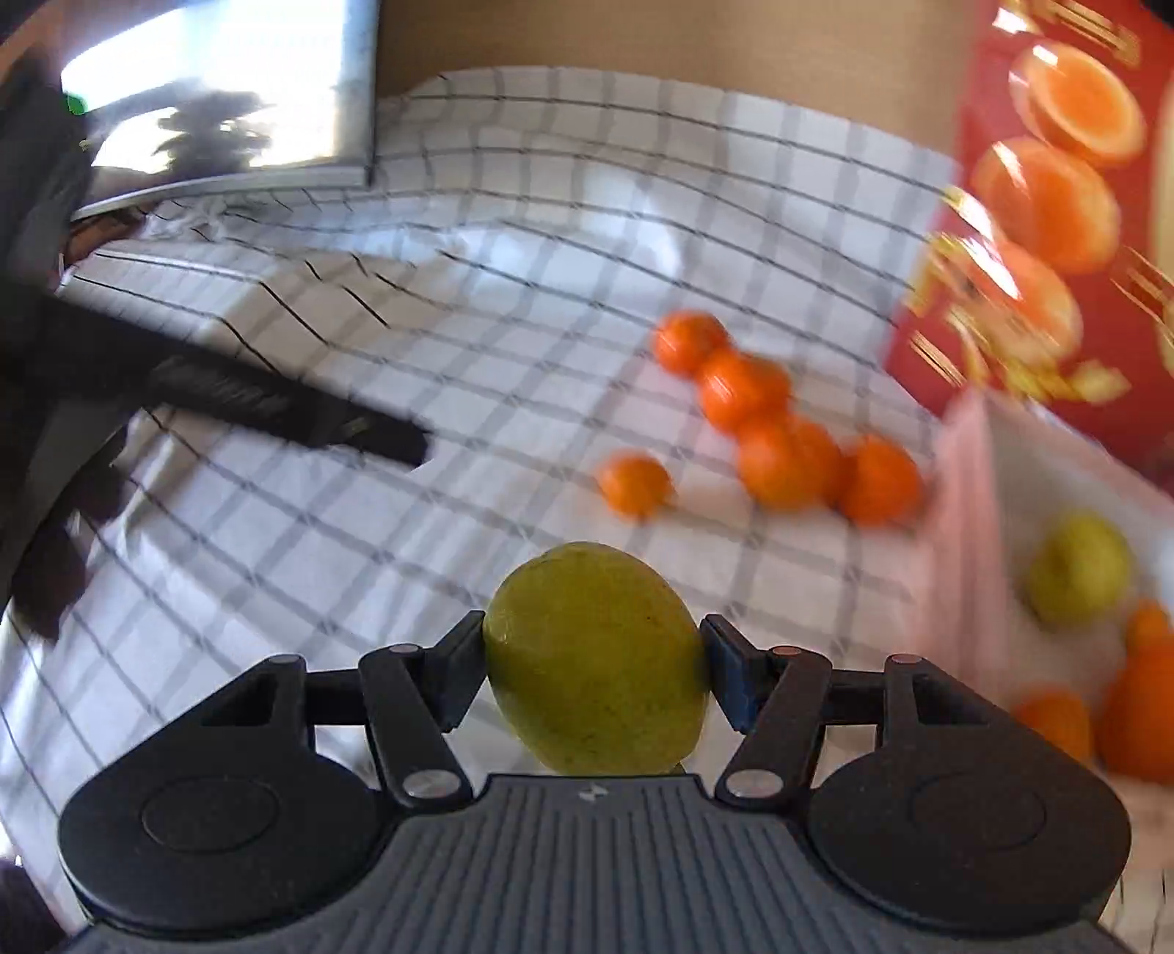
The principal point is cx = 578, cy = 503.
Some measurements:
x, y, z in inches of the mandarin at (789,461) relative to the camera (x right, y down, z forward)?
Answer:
[3.3, -0.5, 8.9]
